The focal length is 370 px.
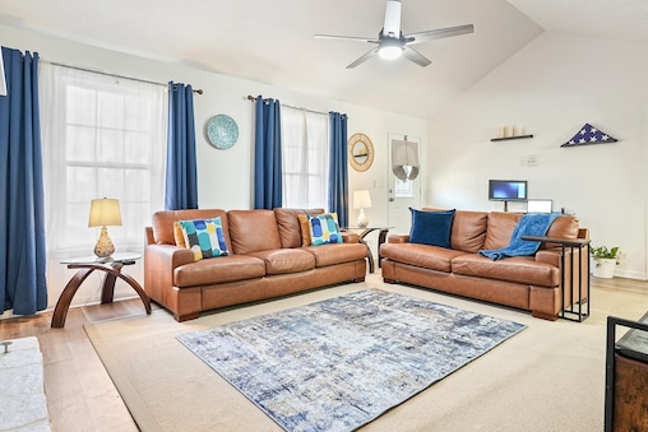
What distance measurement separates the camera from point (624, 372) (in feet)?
3.90

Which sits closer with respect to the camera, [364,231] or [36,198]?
[36,198]

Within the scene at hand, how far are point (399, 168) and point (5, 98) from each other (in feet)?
17.7

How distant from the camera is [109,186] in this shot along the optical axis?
3.72 metres

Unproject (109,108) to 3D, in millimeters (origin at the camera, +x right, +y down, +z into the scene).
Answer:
(-2185, -1088, 3695)

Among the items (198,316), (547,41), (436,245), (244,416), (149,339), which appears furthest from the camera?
(547,41)

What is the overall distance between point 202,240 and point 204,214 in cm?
44

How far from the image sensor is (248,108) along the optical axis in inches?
185

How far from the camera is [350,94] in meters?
5.64

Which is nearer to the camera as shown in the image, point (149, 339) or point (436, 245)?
point (149, 339)

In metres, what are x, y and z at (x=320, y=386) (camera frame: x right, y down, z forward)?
(-0.02, 0.95, 2.08)

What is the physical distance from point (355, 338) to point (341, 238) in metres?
2.03

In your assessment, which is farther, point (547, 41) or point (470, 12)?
point (547, 41)

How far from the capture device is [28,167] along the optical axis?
10.4ft

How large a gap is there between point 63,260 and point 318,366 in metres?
2.74

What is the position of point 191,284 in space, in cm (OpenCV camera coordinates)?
(-114, 59, 317)

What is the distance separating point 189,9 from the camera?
11.2 ft

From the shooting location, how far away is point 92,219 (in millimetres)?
3187

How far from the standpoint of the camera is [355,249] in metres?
4.44

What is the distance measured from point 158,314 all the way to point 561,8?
5488mm

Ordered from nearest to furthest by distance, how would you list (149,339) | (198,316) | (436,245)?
(149,339) < (198,316) < (436,245)

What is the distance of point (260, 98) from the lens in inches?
184

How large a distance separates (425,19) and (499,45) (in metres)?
1.79
